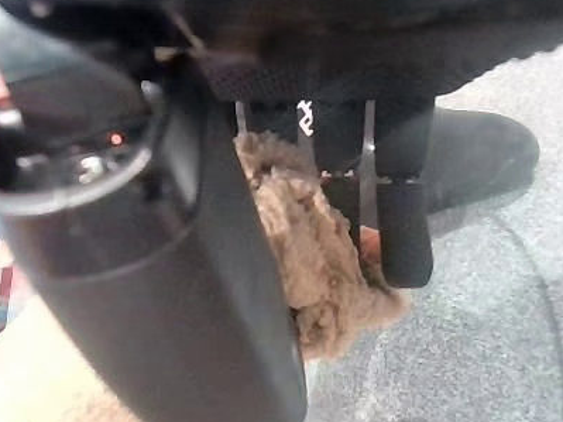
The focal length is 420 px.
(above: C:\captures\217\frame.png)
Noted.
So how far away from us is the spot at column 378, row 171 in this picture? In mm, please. 117mm from the camera.
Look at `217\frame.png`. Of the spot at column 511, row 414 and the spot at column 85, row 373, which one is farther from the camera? My answer is the spot at column 511, row 414.
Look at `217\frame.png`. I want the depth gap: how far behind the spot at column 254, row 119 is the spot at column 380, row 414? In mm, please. 393mm, approximately.
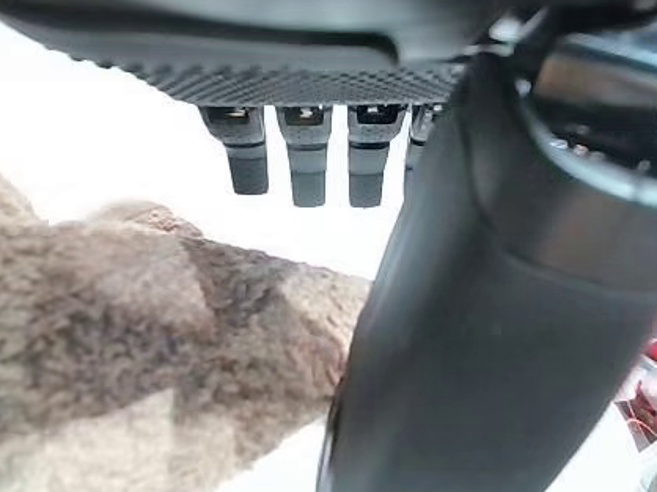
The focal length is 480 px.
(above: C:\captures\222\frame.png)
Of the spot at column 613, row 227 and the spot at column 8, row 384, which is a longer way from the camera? The spot at column 8, row 384.
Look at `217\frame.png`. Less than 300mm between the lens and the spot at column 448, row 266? no
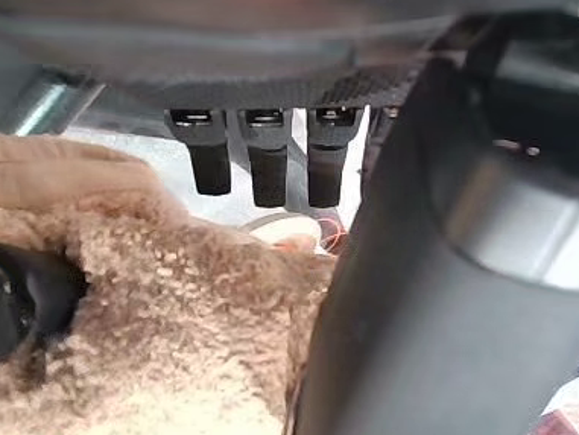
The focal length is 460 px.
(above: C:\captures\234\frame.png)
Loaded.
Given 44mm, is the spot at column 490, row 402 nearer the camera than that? no
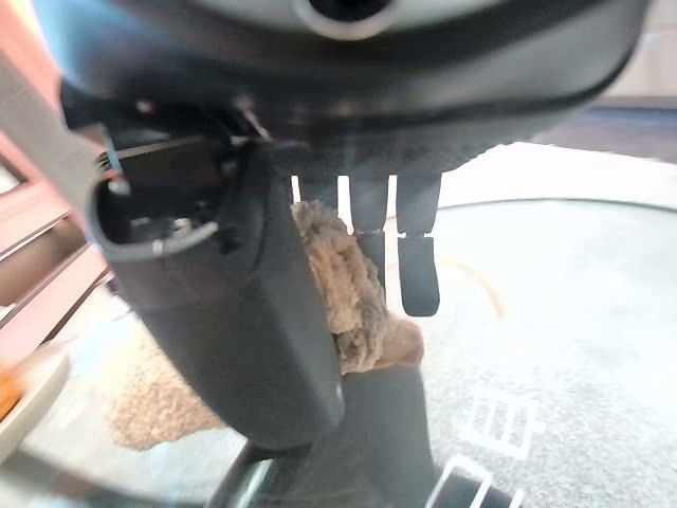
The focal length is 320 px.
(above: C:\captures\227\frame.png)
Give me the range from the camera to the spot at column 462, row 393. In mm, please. 142mm or so.
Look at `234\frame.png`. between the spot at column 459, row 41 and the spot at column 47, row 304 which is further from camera The spot at column 47, row 304.
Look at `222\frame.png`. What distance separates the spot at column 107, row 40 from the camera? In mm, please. About 60mm from the camera.
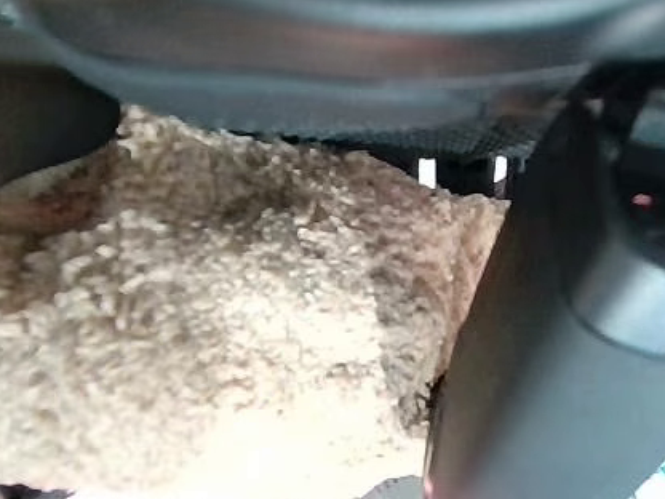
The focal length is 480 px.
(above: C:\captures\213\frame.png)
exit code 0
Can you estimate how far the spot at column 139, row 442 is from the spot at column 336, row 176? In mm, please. Straight line: 62mm.
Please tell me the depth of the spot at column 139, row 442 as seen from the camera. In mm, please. 96mm, roughly.
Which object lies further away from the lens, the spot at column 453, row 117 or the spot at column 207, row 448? The spot at column 207, row 448 lies farther out.
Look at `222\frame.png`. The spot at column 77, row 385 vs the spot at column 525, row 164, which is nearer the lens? The spot at column 525, row 164 is nearer.
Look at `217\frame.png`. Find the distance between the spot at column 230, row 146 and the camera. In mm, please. It's roughly 66mm from the lens.
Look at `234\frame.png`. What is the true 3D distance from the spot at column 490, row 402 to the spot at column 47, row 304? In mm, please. approx 98mm
